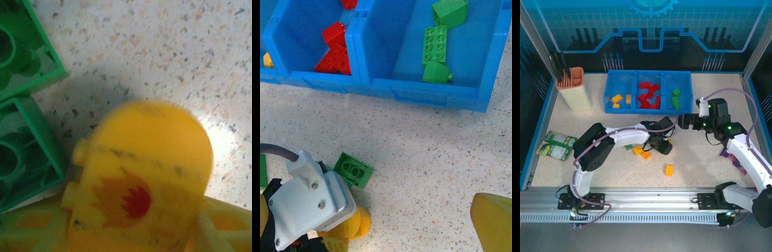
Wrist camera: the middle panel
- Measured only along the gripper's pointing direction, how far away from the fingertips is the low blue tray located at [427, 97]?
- 173 millimetres
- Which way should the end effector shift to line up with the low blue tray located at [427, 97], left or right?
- right
